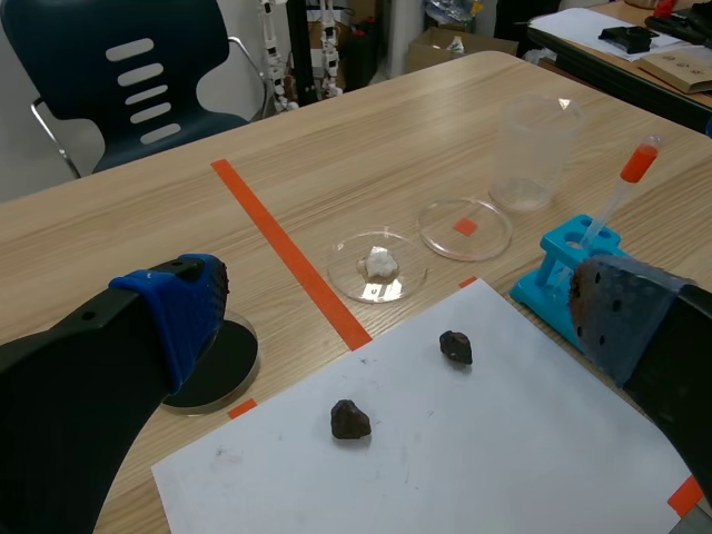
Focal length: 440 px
point x=110, y=209 distance from lens ... 0.47 m
point x=502, y=225 distance from lens ... 0.44 m
point x=208, y=223 distance from lens ... 0.45 m
point x=349, y=309 distance from lens ... 0.37 m
point x=571, y=464 distance from lens ... 0.28 m
